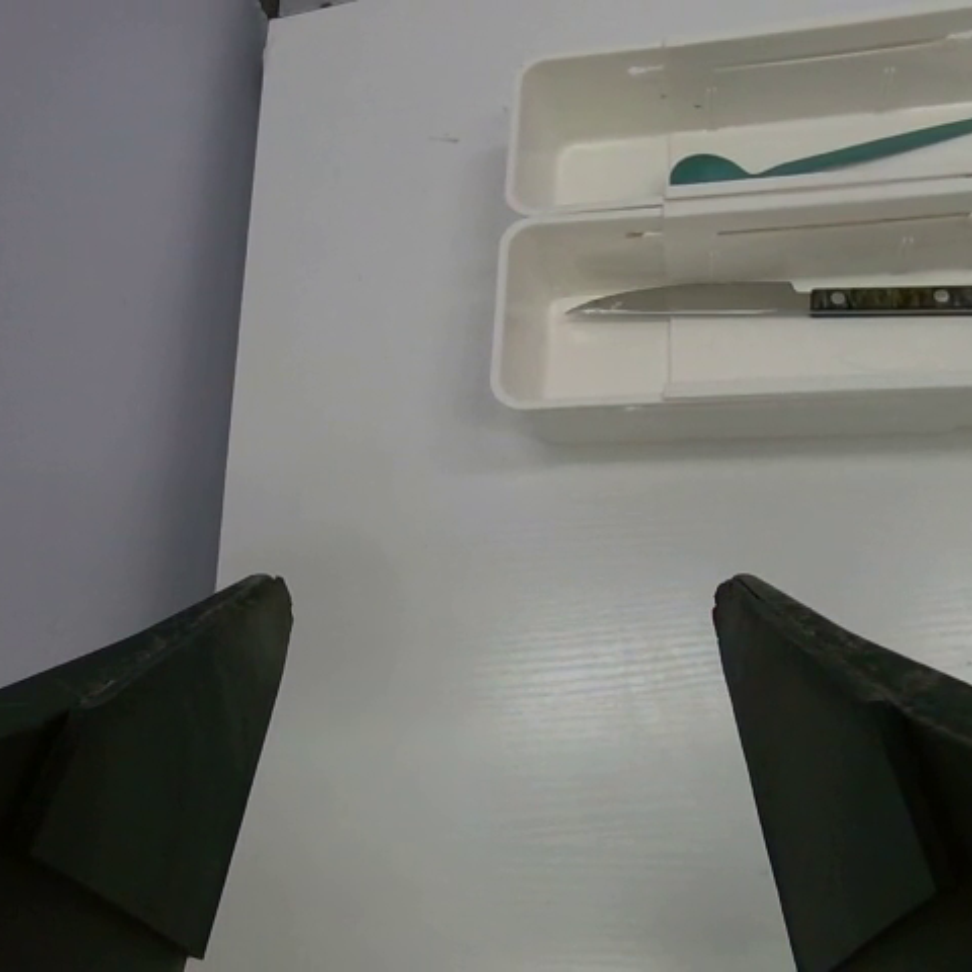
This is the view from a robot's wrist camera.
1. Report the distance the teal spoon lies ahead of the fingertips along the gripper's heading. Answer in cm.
About 30.3 cm, forward only.
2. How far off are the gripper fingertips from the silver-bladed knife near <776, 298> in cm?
29.2 cm.
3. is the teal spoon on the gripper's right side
Yes.
